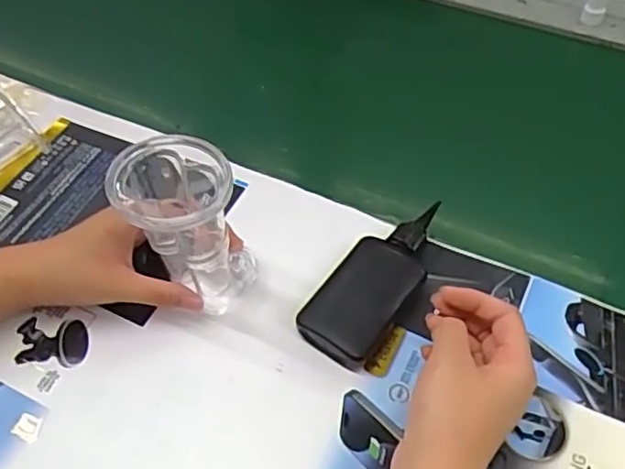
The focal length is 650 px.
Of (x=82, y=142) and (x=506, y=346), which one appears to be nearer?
(x=506, y=346)

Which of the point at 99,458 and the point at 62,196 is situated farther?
the point at 62,196

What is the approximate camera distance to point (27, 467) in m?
0.403

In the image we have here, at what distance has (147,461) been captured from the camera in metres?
0.405

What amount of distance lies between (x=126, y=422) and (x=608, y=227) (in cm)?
49.1

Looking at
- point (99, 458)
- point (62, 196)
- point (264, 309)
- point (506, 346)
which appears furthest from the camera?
point (62, 196)

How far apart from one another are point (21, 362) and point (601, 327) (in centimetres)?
39.7

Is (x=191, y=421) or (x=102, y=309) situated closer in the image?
(x=191, y=421)

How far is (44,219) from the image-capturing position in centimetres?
51.8

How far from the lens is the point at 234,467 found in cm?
40.0

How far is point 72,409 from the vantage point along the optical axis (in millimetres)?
425

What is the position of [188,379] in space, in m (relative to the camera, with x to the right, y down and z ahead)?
(-0.083, 0.097, 0.433)

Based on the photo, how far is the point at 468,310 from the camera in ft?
1.285

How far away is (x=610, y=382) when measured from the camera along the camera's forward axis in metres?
0.423

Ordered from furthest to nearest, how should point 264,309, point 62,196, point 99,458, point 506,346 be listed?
point 62,196, point 264,309, point 99,458, point 506,346

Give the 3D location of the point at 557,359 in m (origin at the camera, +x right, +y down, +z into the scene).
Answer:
(0.164, 0.084, 0.434)

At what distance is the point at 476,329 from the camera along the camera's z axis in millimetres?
403

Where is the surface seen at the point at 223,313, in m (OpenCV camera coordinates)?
(-0.064, 0.056, 0.461)

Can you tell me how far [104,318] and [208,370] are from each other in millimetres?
89

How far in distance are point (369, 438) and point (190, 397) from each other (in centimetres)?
12.0

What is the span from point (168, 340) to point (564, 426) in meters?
0.267

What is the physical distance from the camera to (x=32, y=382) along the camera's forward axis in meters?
0.435

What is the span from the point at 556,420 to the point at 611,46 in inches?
15.86
